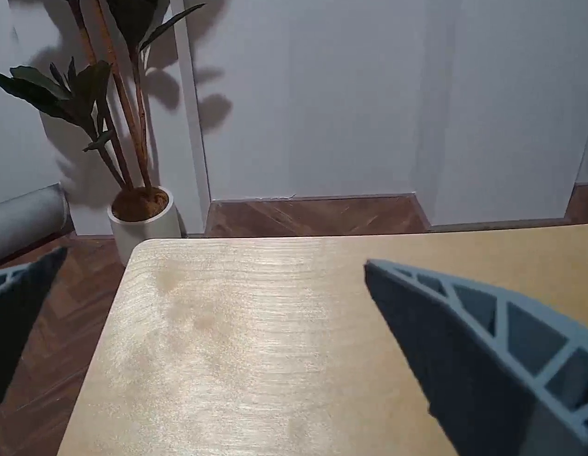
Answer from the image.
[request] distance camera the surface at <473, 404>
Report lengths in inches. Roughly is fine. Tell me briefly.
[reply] Measured from the camera, the surface at <473, 404> is 3 in away.
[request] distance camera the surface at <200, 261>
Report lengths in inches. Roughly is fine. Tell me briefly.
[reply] Measured from the camera, the surface at <200, 261> is 17 in away.
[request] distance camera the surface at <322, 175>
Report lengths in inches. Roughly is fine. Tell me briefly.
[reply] Measured from the camera, the surface at <322, 175> is 69 in away.
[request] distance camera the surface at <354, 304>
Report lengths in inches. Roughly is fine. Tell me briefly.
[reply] Measured from the camera, the surface at <354, 304> is 16 in away.
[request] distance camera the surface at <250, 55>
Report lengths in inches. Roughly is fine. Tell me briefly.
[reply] Measured from the camera, the surface at <250, 55> is 56 in away.
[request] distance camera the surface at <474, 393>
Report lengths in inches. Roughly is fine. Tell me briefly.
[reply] Measured from the camera, the surface at <474, 393> is 3 in away.
